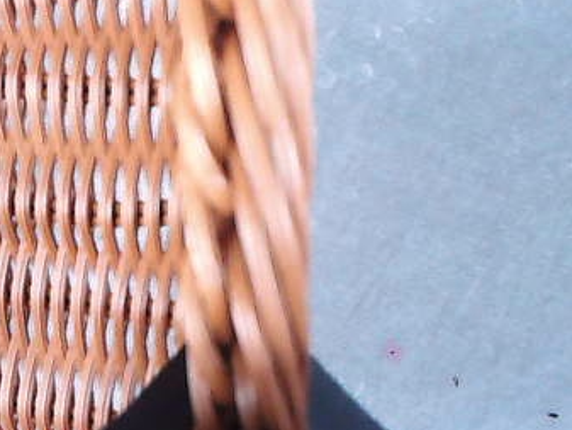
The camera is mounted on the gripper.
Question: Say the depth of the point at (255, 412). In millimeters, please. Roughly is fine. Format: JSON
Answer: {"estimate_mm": 85}

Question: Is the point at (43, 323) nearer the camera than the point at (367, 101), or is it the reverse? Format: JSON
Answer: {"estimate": "point at (43, 323)"}

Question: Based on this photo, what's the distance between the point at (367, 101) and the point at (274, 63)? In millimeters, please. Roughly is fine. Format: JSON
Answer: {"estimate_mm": 410}

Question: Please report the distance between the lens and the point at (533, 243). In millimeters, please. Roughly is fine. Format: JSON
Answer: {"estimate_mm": 456}

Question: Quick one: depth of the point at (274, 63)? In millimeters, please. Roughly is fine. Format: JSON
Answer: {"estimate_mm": 80}

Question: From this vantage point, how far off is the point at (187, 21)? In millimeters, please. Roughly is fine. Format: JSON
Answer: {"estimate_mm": 84}

